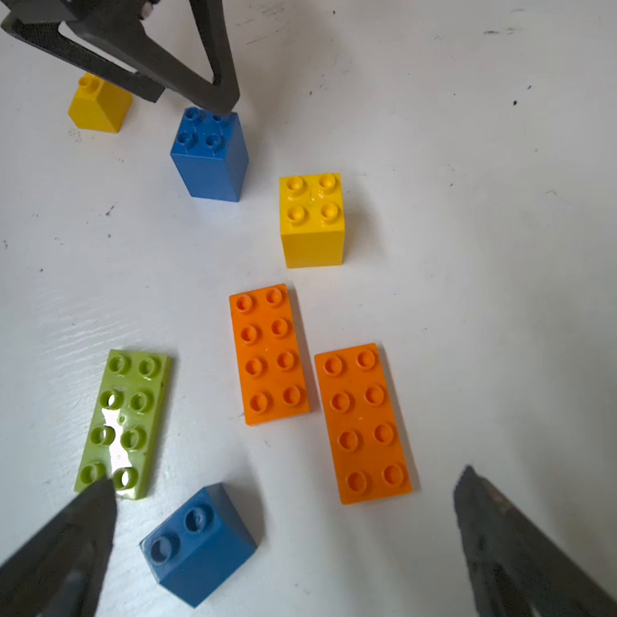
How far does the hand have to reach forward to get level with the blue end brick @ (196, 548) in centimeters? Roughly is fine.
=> 3
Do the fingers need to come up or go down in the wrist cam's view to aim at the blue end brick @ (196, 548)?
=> down
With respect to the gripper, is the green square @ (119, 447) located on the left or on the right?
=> left
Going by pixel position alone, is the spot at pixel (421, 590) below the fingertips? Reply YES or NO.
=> YES.
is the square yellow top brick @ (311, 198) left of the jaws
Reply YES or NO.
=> NO.
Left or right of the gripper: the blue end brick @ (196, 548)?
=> left
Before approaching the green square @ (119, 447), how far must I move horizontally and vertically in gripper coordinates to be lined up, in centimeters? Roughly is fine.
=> left 8; down 6
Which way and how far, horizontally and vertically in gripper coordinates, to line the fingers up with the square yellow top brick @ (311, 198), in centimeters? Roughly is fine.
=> right 2; up 4
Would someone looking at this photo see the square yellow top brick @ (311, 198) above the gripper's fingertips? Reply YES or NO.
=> YES.
